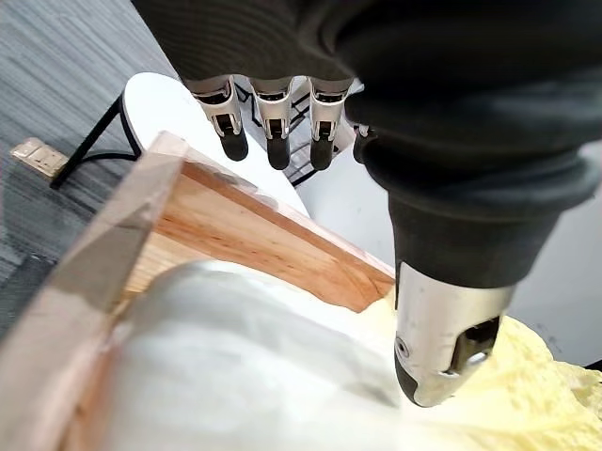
### What's the distance to the surface at 241,22 from the camera position?
[a] 67 millimeters [b] 246 millimeters [c] 128 millimeters [d] 472 millimeters
[a]

### Where along the depth axis is the surface at 60,103, counting from the camera?
[a] 250 millimeters [b] 482 millimeters [c] 1789 millimeters [d] 928 millimeters
[d]

### What distance is the surface at 432,386 from the camera at?
[a] 175 millimeters [b] 90 millimeters
[b]

### What's the depth to the surface at 404,324?
[a] 39 millimeters [b] 183 millimeters [c] 396 millimeters [d] 85 millimeters
[d]

### What's the depth of the surface at 141,172 in this frame?
[a] 121 millimeters [b] 64 millimeters [c] 429 millimeters [d] 228 millimeters
[a]

### How far would I have to move to get from the surface at 432,386 to the surface at 121,291 in a straight line?
[a] 101 millimeters [b] 168 millimeters
[a]

